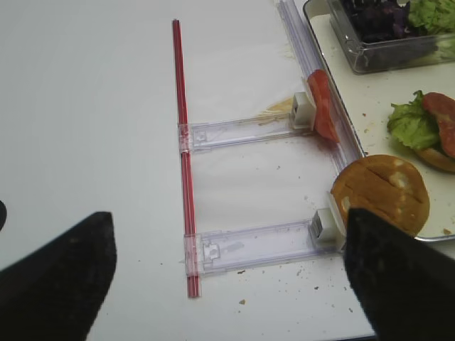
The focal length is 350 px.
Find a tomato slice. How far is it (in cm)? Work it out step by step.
Position in the image: (318, 79)
Opposite edges: (316, 70), (327, 138)
Size in the image = √((327 − 316)² + (138 − 70)²) = 69 px
True size ≈ 7.7 cm
Depth = focal length × true size / size in the image = 350 × 7.7 / 69 = 39.1 cm
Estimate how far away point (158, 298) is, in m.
0.314
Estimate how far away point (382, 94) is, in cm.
42.3
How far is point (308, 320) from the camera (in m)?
0.296
